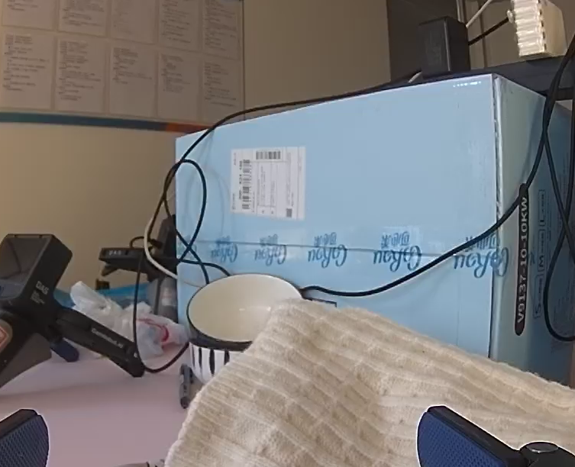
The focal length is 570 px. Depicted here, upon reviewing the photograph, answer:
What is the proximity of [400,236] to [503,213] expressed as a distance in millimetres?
100

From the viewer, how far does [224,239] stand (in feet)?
2.185

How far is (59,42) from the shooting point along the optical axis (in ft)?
6.500

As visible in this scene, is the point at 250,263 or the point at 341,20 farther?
the point at 341,20

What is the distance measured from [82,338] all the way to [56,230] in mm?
1630

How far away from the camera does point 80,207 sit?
206.3cm

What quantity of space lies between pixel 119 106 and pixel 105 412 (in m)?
1.916

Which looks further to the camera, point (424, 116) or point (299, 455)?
point (424, 116)

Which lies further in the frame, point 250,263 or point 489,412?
point 250,263

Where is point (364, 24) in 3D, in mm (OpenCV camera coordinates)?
(473, -1244, 3224)

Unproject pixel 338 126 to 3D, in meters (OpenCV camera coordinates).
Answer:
(0.048, -0.100, 0.525)

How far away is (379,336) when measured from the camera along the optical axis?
34.2 centimetres

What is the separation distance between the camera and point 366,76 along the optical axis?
3.223m

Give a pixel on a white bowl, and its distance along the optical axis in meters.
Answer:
[239,314], 0.563 meters

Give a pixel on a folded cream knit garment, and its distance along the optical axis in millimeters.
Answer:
[355, 420], 283 millimeters

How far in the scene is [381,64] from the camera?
130.81 inches

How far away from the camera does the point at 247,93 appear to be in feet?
8.588

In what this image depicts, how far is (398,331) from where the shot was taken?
0.350m

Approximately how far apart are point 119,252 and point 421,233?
489mm
